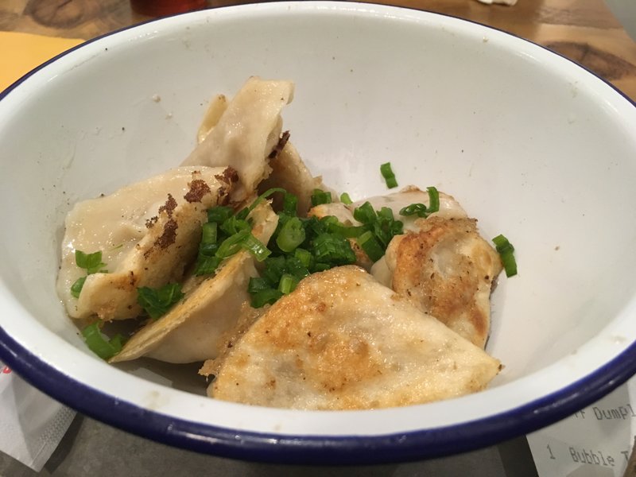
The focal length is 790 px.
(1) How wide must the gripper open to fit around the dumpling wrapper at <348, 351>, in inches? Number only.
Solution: 1.7
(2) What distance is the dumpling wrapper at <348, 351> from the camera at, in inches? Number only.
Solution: 9.3
